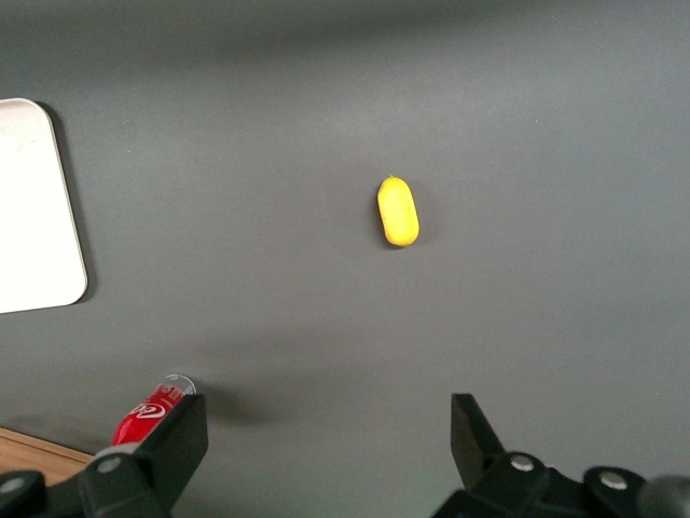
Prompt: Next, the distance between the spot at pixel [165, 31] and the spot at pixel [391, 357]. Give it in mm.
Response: ~517 mm

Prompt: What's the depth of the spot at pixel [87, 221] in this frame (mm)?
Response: ~545 mm

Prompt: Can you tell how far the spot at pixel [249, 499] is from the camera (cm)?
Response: ~61 cm

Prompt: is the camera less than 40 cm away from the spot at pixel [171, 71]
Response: No

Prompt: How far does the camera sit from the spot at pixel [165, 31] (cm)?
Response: ~51 cm

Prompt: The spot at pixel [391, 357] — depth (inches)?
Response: ~23 in

